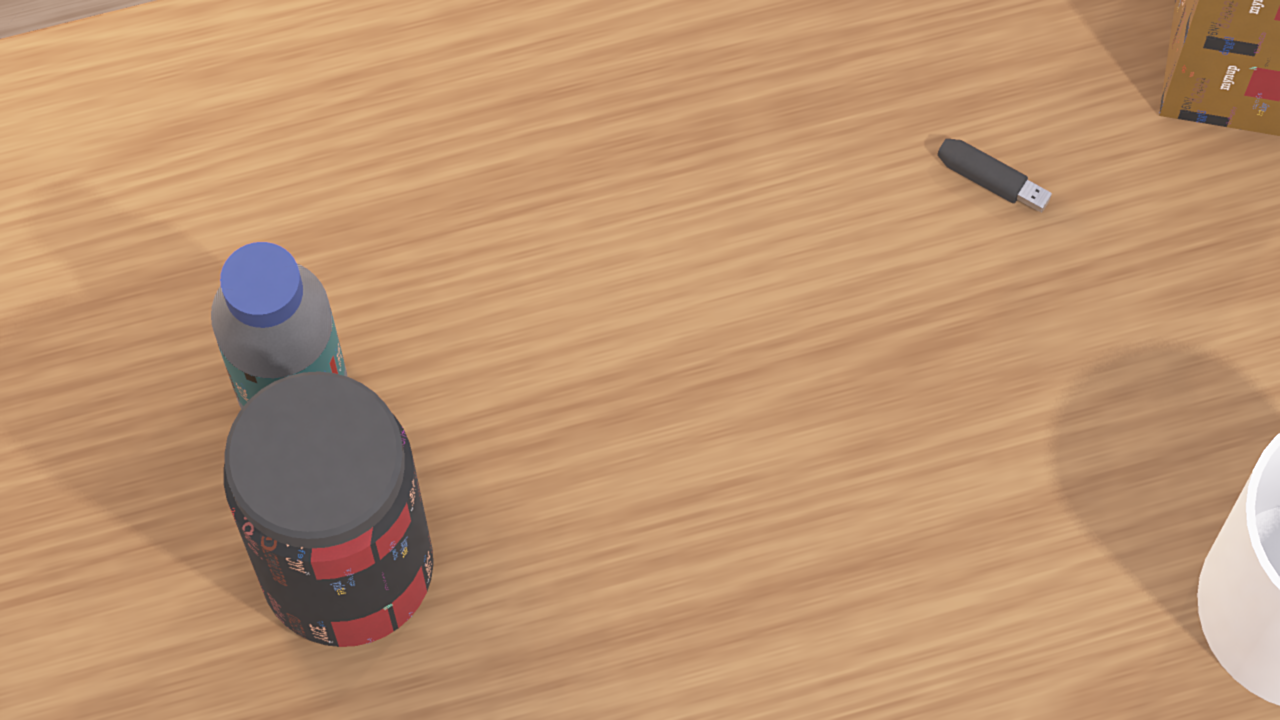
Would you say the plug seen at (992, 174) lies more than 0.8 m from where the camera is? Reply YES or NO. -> YES
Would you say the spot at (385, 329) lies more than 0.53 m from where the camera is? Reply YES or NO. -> YES
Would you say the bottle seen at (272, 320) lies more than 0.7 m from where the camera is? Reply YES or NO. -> YES
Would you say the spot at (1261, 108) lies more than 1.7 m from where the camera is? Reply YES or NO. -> NO
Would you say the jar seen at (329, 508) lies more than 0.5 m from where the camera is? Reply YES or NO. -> YES
